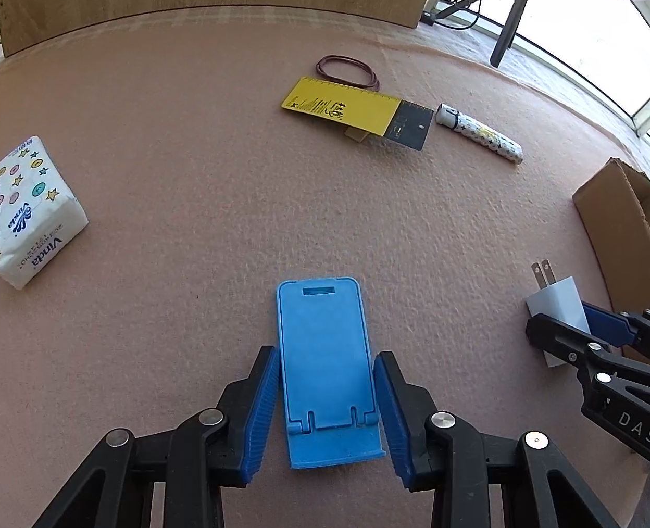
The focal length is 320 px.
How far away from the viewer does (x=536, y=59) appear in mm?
448

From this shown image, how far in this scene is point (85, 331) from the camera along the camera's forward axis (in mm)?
110

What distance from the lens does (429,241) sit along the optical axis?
16.8 cm

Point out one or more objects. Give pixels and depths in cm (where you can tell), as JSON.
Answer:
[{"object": "yellow card", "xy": [352, 110], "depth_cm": 18.6}, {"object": "blue phone stand", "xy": [320, 324], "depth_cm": 12.7}, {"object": "tissue pack", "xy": [26, 214]}, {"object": "patterned lighter", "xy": [479, 134], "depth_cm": 21.7}, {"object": "rubber band", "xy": [346, 69]}, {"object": "charger", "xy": [558, 297], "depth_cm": 14.5}]

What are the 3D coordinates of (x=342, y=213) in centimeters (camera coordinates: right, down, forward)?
(0.9, -2.6, 16.4)

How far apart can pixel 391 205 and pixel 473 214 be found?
58 millimetres

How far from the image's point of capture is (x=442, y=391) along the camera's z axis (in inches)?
5.27

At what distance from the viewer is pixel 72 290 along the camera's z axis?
0.378ft

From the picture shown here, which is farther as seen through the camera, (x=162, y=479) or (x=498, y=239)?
(x=498, y=239)

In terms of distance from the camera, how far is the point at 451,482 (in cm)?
5.3

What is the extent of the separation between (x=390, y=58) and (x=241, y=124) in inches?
6.95

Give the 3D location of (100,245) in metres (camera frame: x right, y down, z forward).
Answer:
(-0.108, -0.010, 0.127)

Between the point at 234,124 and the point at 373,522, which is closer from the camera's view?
the point at 373,522

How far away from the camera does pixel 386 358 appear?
11.1 cm

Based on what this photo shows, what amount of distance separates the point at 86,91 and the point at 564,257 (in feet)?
1.279

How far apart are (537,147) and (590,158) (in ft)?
0.485

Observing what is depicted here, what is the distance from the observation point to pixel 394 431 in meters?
0.083

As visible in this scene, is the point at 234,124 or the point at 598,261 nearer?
the point at 234,124
